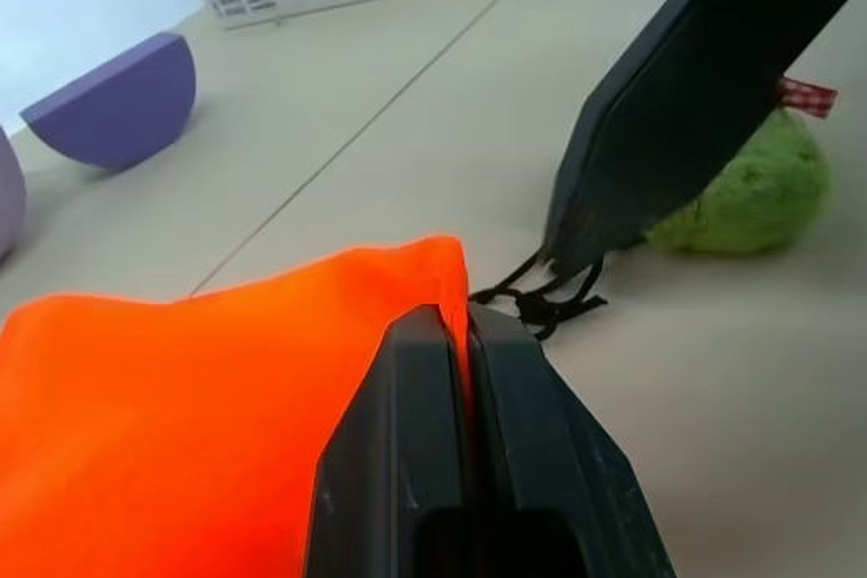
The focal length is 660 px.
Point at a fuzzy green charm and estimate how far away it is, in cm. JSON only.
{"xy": [767, 194], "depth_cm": 16.5}
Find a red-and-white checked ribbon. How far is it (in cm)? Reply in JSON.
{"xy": [806, 97], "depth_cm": 16.0}
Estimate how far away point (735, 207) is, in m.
0.168
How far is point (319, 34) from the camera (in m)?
0.467
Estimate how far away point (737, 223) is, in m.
0.167
